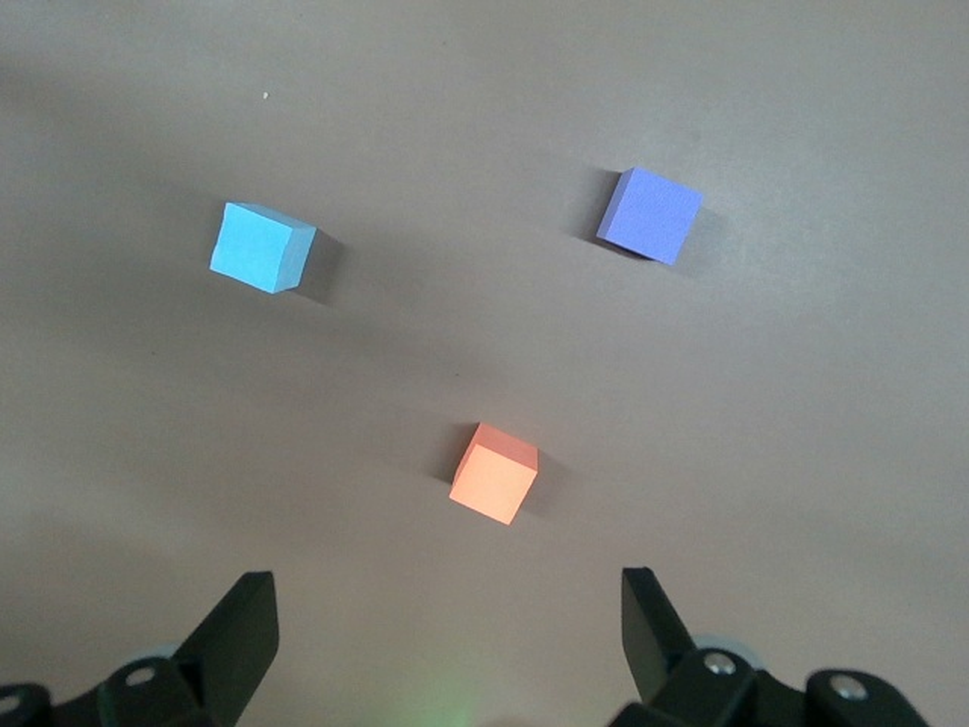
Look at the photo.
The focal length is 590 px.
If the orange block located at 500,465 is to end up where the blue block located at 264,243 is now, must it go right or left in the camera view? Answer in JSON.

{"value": "left"}

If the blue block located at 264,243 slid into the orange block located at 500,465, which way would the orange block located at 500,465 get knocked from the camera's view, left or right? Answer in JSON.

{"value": "right"}

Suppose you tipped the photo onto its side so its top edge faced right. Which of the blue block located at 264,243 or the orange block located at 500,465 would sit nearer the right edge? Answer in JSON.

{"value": "the blue block"}

